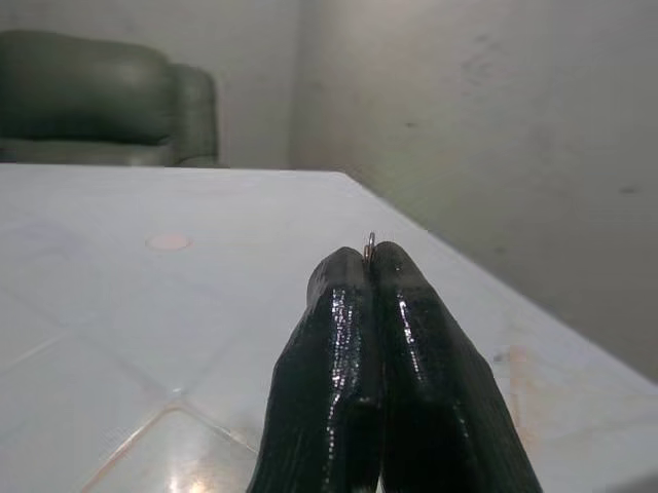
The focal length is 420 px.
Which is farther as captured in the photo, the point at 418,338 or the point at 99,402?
the point at 99,402

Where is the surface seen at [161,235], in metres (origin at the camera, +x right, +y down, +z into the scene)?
(-0.206, -0.005, 0.520)

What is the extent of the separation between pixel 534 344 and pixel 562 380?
0.05 meters

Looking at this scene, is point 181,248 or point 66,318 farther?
point 181,248

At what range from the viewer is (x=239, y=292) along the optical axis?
0.41m

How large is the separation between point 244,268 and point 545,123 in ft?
2.08

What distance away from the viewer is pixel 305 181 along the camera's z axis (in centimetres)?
87.1

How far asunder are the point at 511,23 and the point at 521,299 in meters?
0.60

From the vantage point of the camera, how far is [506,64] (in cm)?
81.3

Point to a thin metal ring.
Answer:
[369, 243]

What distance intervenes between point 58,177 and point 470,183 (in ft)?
2.77

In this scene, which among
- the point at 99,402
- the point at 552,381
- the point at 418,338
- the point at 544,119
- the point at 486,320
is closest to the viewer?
the point at 418,338

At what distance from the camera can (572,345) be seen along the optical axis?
382 mm

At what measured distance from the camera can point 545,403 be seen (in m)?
0.30

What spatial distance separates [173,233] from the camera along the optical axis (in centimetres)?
53.1

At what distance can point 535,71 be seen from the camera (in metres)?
0.78

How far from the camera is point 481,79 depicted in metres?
0.85

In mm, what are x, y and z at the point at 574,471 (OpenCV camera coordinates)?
(146, 138, 249)
